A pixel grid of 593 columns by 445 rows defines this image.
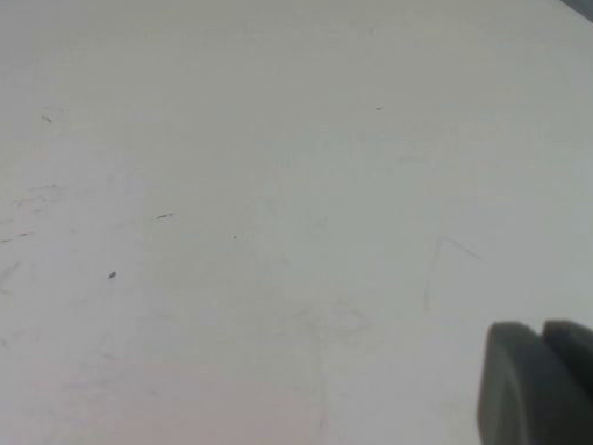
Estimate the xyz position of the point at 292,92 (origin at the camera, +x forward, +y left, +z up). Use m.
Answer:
(0.507, 0.003, 0.093)

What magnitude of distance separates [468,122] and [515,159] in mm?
48

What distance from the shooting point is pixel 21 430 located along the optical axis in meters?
0.306

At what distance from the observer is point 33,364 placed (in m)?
0.335

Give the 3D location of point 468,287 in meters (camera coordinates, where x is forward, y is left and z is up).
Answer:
(0.339, -0.081, -0.031)

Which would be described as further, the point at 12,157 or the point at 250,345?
the point at 12,157

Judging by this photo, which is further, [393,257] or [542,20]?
[542,20]

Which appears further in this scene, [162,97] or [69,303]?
[162,97]

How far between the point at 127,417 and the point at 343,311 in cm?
11.0

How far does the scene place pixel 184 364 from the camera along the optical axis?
0.323 meters

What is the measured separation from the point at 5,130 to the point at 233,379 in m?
0.308

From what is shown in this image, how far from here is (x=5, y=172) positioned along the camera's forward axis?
472mm

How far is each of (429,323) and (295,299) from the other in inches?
2.59

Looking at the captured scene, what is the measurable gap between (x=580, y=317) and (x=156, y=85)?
35.6 cm

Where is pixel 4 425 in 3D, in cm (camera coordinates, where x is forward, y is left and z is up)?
(30.9, 13.0, -9.1)

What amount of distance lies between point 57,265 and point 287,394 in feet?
0.538

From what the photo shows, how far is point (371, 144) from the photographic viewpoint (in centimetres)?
44.2

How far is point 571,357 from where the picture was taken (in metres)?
0.102

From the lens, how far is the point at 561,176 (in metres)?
0.395

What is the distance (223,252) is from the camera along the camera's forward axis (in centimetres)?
38.0

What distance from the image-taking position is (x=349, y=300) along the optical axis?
341 millimetres
